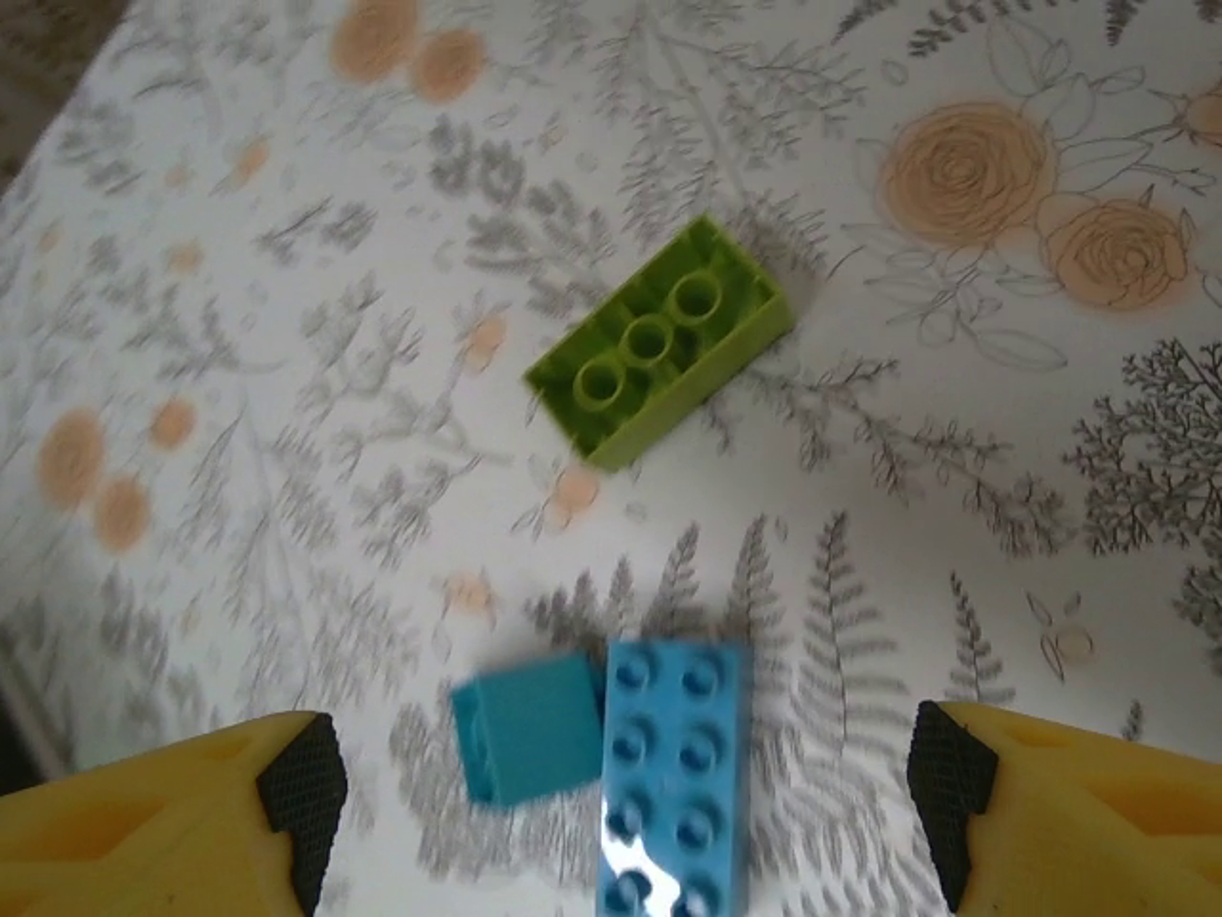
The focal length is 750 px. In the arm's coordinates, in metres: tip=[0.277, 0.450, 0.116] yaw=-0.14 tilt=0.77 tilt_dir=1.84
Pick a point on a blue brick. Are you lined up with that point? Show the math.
Blue brick: pixel (676, 736)
Where the gripper would land if it went straight down: (765, 694)
Error right in the picture ≈ -0.018 m
Error up in the picture ≈ -0.008 m
Picture right, in the arm's axes = (cos(yaw), sin(yaw)) = (cos(-0.14), sin(-0.14)) = (0.990, -0.140)
Picture up, in the arm's axes = (-sin(yaw), cos(yaw)) = (0.140, 0.990)
Move = error right × picture right + error up × picture up = -0.018 × (0.990, -0.140) + (-0.008) × (0.140, 0.990) = (-0.019, -0.005) m
Target = tip + move = (0.277, 0.450) + (-0.019, -0.005) = (0.258, 0.445) m
Length of the move = √((-0.019)² + (-0.005)²) = 0.01965 m
Lined up (within 0.02 m)? 0.01965 < 0.02, so yes
